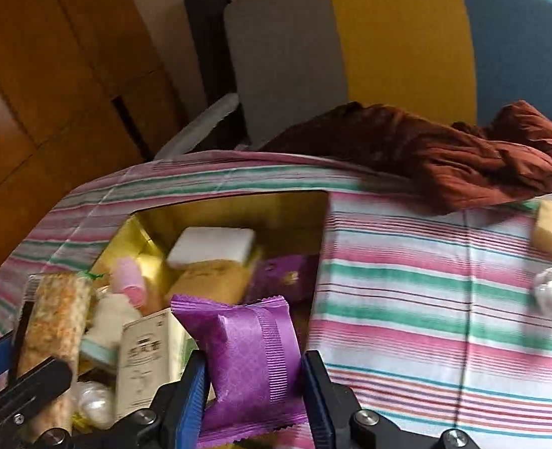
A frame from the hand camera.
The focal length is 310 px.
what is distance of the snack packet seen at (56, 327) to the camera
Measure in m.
0.117
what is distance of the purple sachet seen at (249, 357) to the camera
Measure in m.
0.102
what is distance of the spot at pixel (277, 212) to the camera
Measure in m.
0.346
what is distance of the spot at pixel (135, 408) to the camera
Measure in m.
0.168
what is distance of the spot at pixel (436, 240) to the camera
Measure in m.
0.295
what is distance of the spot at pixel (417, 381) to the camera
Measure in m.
0.193
